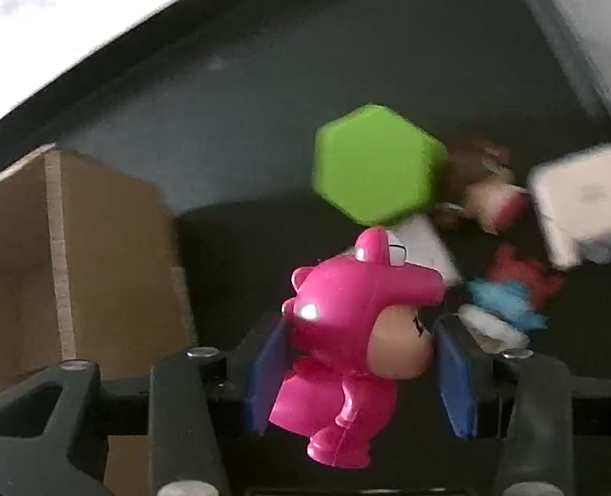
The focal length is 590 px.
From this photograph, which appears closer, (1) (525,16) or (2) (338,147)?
(2) (338,147)

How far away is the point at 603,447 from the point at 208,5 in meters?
0.33

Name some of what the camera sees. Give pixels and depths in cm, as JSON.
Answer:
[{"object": "pink figurine", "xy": [358, 333], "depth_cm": 12.9}, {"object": "tray", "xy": [268, 30], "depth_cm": 33.8}, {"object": "white square case", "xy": [590, 211], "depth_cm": 20.9}, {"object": "box", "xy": [31, 266], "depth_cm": 35.9}, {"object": "green block", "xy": [374, 175], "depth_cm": 24.0}]

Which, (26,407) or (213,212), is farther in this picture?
(213,212)

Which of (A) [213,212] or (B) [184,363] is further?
(A) [213,212]

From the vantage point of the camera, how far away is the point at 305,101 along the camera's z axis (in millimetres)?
317

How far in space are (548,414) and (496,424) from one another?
19 millimetres

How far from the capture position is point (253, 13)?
34.6cm

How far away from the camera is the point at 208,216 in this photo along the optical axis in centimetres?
32.9

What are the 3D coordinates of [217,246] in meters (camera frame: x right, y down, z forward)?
(-0.049, 0.000, 0.322)

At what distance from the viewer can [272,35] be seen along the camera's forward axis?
33.5 centimetres

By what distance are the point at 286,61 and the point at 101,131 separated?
0.14 m

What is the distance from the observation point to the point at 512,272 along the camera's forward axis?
9.62 inches

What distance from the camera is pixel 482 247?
0.26m

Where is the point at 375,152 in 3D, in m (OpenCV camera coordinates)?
(0.029, -0.040, 0.240)

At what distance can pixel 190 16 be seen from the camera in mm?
347

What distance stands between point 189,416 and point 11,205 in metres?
0.27

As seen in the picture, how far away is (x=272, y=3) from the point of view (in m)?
0.34
